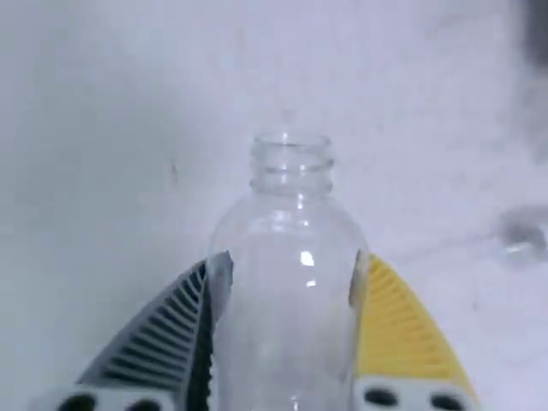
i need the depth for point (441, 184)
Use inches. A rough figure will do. 9in.
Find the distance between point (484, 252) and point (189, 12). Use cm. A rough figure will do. 23cm.
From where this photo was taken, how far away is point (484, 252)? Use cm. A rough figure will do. 22cm.
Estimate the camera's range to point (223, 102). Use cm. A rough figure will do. 24cm.
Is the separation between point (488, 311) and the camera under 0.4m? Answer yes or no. Yes.
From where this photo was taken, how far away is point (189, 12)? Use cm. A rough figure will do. 24cm.
